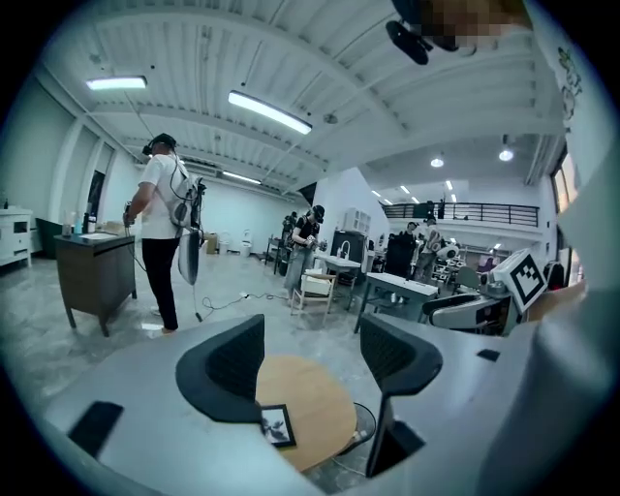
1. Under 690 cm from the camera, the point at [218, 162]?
Yes
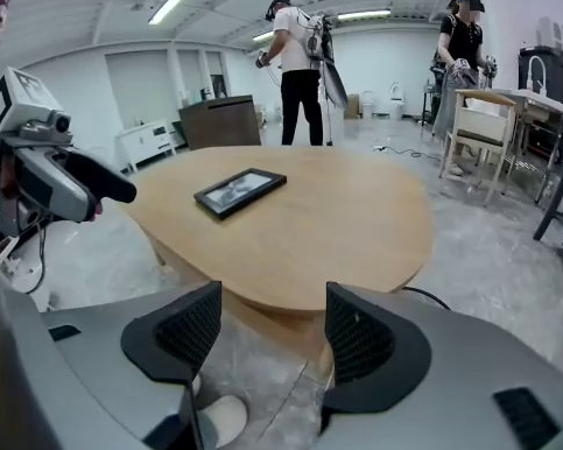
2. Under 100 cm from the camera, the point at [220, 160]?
Yes
